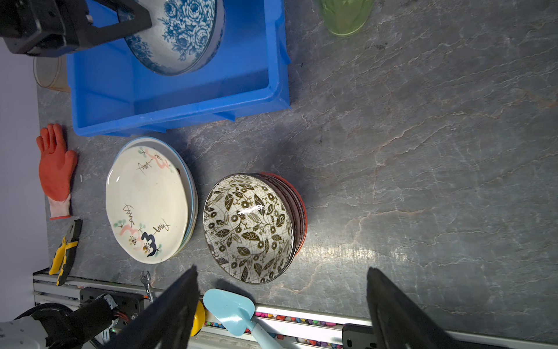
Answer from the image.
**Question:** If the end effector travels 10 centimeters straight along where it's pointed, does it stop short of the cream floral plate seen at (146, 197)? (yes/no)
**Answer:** yes

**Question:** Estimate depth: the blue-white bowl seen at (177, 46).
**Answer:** 23 centimeters

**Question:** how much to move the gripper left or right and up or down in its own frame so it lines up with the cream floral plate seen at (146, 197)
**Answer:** 25 centimeters to the left, 12 centimeters down

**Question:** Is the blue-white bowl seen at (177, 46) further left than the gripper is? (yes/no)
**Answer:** yes

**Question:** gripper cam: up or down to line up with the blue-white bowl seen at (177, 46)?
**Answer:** up

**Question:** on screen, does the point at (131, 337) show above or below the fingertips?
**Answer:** below

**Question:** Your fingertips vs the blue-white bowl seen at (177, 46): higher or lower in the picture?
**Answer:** lower

